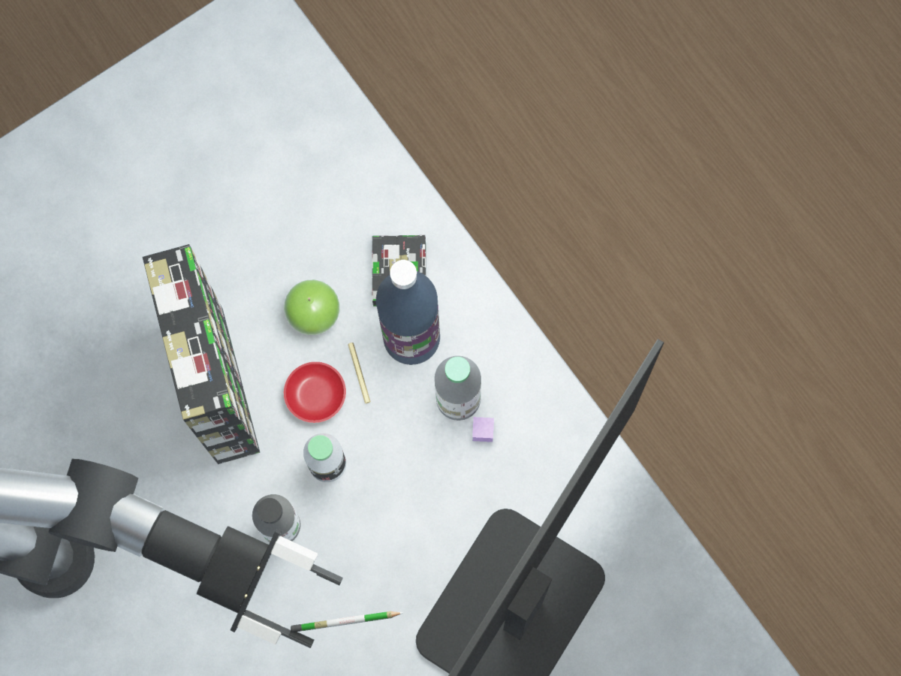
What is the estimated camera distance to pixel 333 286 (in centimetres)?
234.3

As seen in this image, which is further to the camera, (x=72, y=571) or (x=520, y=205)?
(x=520, y=205)

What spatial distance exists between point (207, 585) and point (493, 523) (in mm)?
475

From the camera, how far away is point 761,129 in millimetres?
3242

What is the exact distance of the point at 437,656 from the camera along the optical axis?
2.211 meters

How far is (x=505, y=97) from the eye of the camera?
10.706 feet

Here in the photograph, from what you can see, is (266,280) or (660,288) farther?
(660,288)

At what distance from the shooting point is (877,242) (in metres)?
3.186

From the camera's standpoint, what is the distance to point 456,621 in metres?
2.222

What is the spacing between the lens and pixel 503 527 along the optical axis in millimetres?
2251

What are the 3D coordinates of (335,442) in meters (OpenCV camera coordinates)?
(-0.144, 0.131, 2.200)

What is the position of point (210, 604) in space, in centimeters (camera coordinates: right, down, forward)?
(-30.7, 34.0, 224.1)

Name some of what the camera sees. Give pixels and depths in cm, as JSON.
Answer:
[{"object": "box", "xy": [200, 354], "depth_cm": 202.3}]

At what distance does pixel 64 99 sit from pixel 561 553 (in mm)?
920

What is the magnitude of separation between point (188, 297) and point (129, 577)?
426 mm

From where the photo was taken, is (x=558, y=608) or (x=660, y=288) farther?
(x=660, y=288)

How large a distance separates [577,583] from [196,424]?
539 millimetres

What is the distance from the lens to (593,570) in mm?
2236
